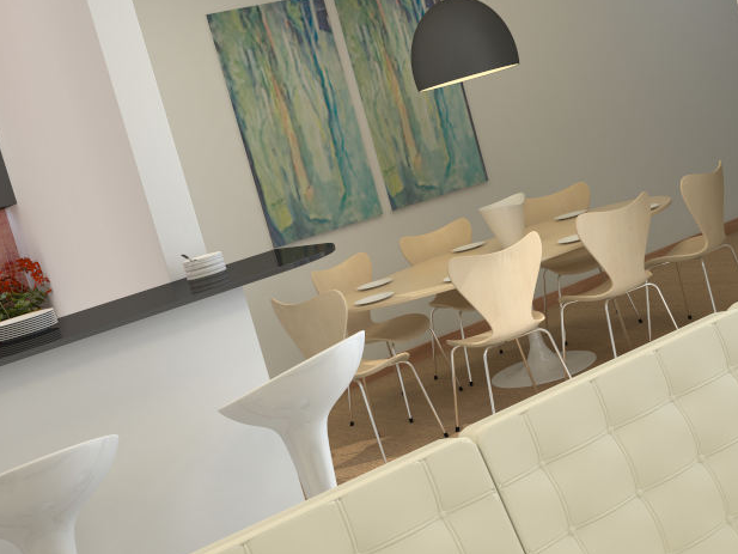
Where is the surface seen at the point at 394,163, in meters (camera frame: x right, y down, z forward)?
(0.17, -0.77, 7.13)

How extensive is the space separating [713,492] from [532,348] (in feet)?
12.7

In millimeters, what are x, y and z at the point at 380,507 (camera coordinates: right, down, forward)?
(22, 406, 1878)

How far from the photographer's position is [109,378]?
10.1ft

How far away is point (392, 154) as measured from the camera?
7123mm

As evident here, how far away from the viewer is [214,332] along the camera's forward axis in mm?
3237

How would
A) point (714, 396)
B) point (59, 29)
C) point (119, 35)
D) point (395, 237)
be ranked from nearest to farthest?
1. point (714, 396)
2. point (119, 35)
3. point (59, 29)
4. point (395, 237)

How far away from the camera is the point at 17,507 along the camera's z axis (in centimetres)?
244

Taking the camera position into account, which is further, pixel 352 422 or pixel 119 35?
pixel 352 422

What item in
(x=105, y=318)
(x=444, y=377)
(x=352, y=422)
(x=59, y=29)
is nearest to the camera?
(x=105, y=318)

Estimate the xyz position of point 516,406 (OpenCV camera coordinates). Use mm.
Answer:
(293, 257, 2107)

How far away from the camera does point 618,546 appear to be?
2.04 metres

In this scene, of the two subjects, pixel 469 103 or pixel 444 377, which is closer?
pixel 444 377

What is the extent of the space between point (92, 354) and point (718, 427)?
5.73 feet

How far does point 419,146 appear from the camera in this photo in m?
7.23

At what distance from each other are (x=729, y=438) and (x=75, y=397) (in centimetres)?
179

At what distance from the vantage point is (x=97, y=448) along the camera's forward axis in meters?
2.54

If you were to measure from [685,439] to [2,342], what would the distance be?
6.88ft

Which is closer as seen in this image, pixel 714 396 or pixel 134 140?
pixel 714 396

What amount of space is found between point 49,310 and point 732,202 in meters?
6.75

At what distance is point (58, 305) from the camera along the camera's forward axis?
5532 millimetres

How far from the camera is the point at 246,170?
21.8ft

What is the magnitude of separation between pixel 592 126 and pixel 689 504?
6.17 meters
